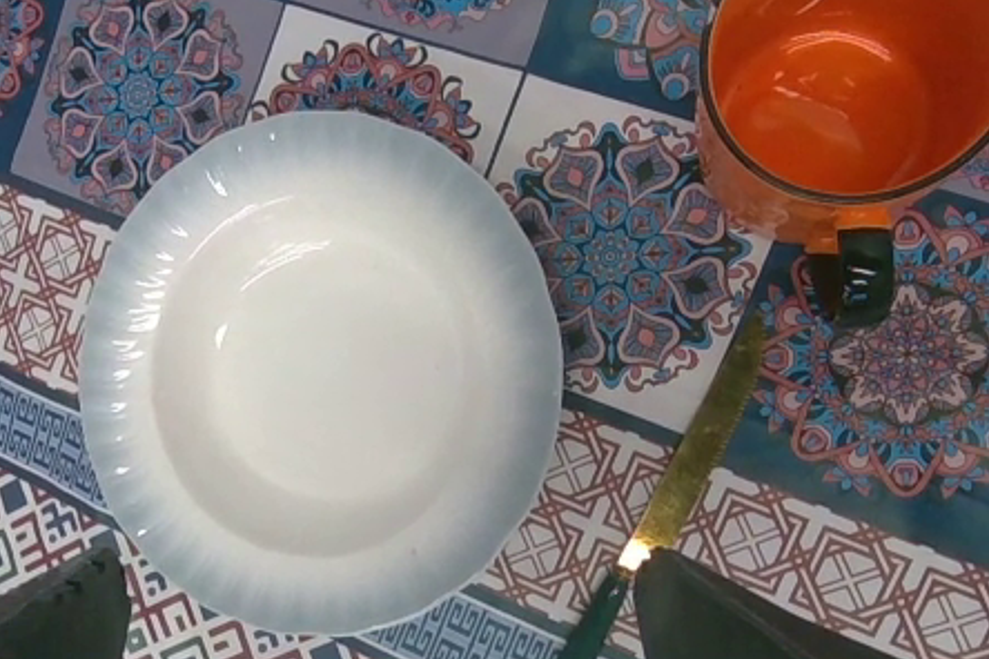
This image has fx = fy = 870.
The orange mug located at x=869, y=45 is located 290 millimeters from the end effector's fingertips.
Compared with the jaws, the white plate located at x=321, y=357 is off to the left.
